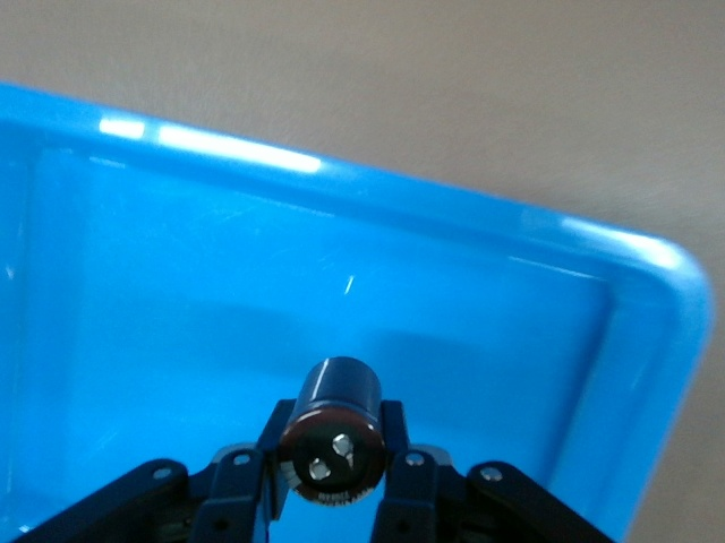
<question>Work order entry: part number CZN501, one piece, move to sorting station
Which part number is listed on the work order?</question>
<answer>The part number listed is CZN501.</answer>
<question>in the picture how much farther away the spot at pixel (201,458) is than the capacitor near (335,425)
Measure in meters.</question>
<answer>0.109 meters.</answer>
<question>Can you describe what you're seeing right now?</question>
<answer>I see a dark cylindrical part with two metal terminals held between black gripper fingers, above a shiny blue plastic tray on a plain greyish-brown surface.</answer>
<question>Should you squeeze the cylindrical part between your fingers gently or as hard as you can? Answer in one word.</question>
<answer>Gently</answer>
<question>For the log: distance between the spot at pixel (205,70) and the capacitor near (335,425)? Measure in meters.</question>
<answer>0.168 meters.</answer>
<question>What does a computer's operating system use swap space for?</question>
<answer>Holding memory pages moved out of RAM</answer>
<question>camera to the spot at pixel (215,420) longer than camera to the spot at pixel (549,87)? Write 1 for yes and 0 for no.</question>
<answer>1</answer>
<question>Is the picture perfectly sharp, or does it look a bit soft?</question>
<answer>It looks a bit soft and blurry, with bright reflections in places.</answer>
